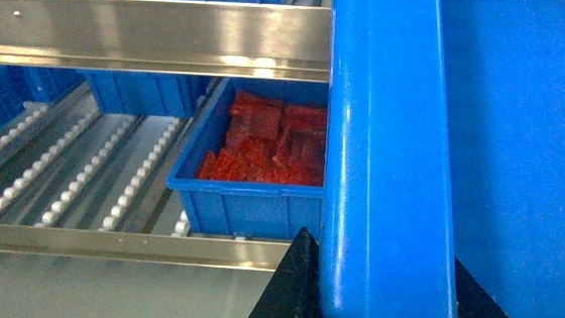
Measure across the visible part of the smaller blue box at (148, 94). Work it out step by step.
True span ≈ 30.6 cm
Edges: (93, 91), (197, 97)
Apparent span = √((197 - 93)² + (97 - 91)²) = 104 px
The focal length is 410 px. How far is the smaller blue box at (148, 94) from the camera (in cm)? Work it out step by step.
Distance from the camera = focal length × true span / apparent span = 410 × 30.6 / 104 = 120.6 cm
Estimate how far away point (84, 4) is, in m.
0.47
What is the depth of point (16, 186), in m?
1.04
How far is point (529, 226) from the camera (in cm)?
22.9
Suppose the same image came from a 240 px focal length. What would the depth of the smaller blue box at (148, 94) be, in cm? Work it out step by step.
Distance from the camera = focal length × true span / apparent span = 240 × 30.6 / 104 = 70.6 cm
